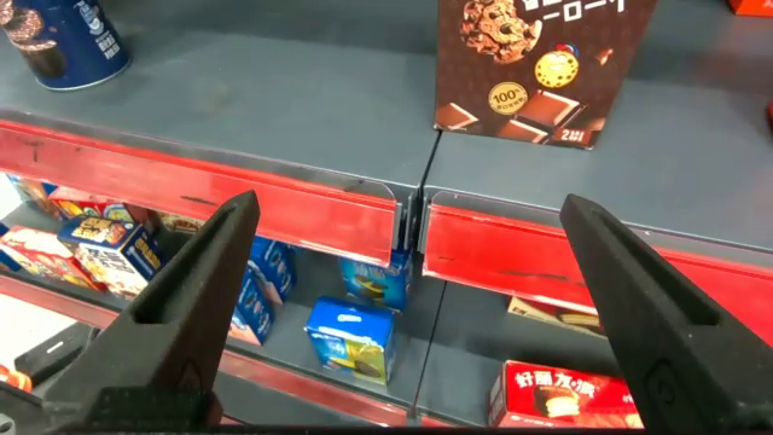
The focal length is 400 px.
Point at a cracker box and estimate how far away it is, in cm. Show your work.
Location: (535, 54)
Opposite edges: (438, 68), (625, 74)
Apparent span = sqrt((625 - 438)^2 + (74 - 68)^2) = 187 px
Real span ≈ 9.1 cm
Depth = focal length * real span / apparent span = 400 * 9.1 / 187 = 19.5 cm
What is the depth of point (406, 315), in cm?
57.2
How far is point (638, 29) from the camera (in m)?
0.175
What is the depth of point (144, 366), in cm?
6.5
